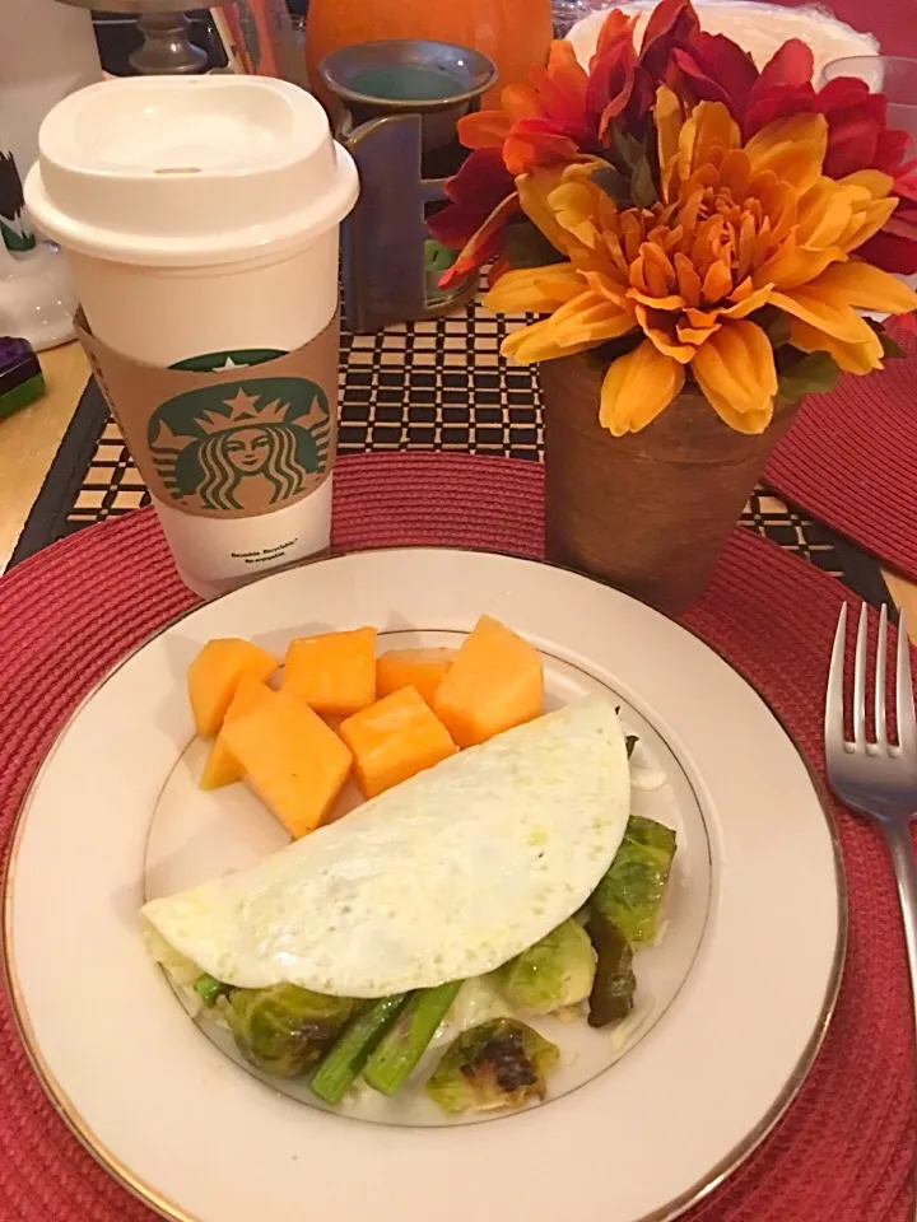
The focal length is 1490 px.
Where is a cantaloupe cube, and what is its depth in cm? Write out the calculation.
Pixel: (289, 760)
Edge pixels: (259, 705), (322, 817)
Size in pixels = sqrt((322 - 259)**2 + (817 - 705)**2) = 129 px
Actual size ~ 3.9 cm
Depth = focal length * actual size / size in pixels = 1490 * 3.9 / 129 = 45.0 cm
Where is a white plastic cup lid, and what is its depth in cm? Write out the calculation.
Pixel: (189, 169)
Edge pixels: (28, 177), (354, 167)
Size in pixels = sqrt((354 - 28)**2 + (177 - 167)**2) = 326 px
Actual size ~ 9.2 cm
Depth = focal length * actual size / size in pixels = 1490 * 9.2 / 326 = 42.0 cm
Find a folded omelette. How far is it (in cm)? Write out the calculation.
Pixel: (422, 872)
Edge pixels: (166, 960), (628, 780)
Size in pixels = sqrt((628 - 166)**2 + (960 - 780)**2) = 496 px
Actual size ~ 14.2 cm
Depth = focal length * actual size / size in pixels = 1490 * 14.2 / 496 = 42.7 cm
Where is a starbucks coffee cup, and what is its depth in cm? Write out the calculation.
Pixel: (209, 302)
Edge pixels: (167, 77), (259, 573)
Size in pixels = sqrt((259 - 167)**2 + (573 - 77)**2) = 504 px
Actual size ~ 14.9 cm
Depth = focal length * actual size / size in pixels = 1490 * 14.9 / 504 = 44.0 cm
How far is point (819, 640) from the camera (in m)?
0.511
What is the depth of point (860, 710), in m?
0.471
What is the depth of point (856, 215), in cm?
39.0
